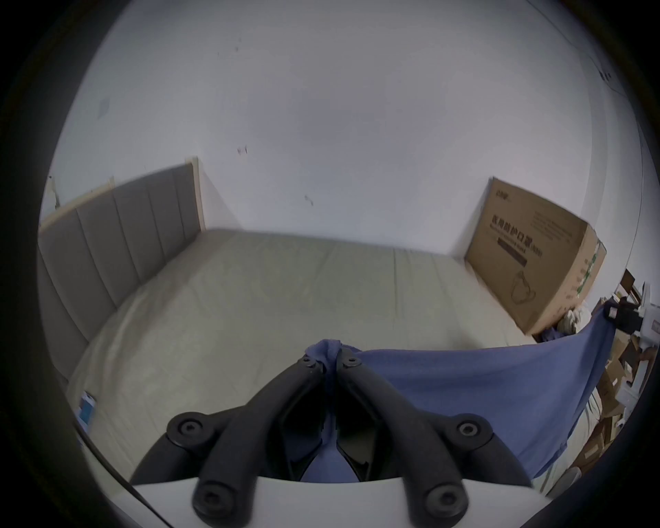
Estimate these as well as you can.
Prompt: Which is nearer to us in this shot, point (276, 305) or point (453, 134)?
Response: point (276, 305)

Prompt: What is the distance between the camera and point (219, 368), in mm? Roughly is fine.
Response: 341 mm

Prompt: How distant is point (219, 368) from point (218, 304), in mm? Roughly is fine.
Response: 208 mm

